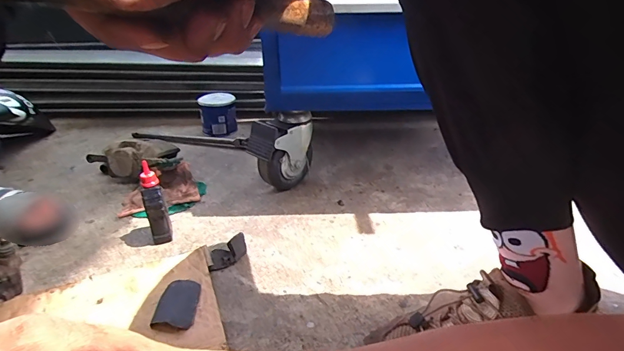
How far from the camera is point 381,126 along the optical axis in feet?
3.614

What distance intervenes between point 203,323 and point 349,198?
0.382 m

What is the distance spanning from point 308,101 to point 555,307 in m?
0.471

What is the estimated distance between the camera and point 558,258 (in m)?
0.353

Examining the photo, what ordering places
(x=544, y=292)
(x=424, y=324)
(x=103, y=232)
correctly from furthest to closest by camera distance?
1. (x=103, y=232)
2. (x=424, y=324)
3. (x=544, y=292)

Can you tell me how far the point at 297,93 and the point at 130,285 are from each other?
395mm

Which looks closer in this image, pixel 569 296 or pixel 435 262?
pixel 569 296

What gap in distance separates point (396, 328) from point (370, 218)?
0.958 ft

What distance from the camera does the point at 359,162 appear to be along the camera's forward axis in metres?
0.896

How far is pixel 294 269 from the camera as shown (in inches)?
22.38

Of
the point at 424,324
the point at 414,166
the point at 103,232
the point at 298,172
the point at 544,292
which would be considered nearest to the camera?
the point at 544,292

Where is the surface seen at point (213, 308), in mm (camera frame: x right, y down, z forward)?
(-130, 176, 490)

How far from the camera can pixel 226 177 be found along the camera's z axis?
0.824 metres

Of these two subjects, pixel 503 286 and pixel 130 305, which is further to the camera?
pixel 130 305

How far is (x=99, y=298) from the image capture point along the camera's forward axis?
0.499 meters

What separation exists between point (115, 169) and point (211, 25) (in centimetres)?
68.8

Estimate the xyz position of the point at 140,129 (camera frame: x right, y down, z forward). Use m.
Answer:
(-0.501, -0.134, 1.081)

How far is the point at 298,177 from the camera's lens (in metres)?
0.777

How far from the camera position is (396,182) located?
80.9 centimetres

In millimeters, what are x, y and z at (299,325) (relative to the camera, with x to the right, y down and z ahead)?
(-16, 193, 475)

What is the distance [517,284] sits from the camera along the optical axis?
0.371 meters

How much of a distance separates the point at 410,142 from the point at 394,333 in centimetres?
66.3

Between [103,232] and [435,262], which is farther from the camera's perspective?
[103,232]
